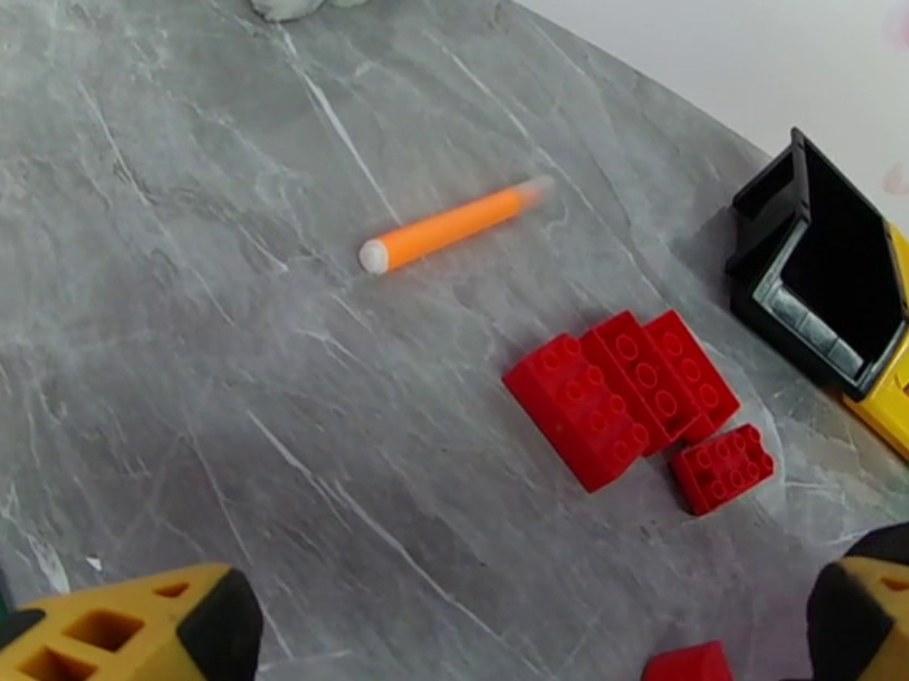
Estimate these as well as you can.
end effector to the orange marker at column 408, row 245 axial:
19.9cm.
the orange marker at column 408, row 245 lateral displacement:
Left by 5.7cm.
